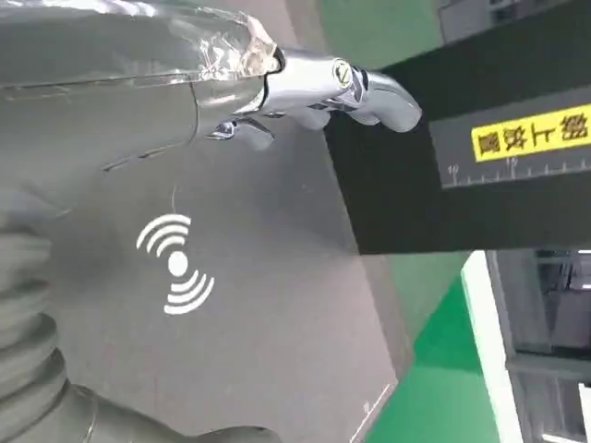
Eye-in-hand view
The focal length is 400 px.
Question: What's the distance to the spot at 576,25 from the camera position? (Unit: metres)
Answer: Somewhere near 0.202m.

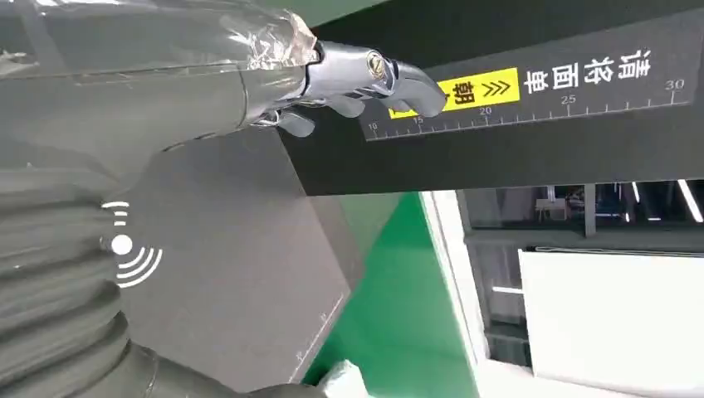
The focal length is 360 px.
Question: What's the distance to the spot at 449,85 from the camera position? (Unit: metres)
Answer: Somewhere near 0.239m.

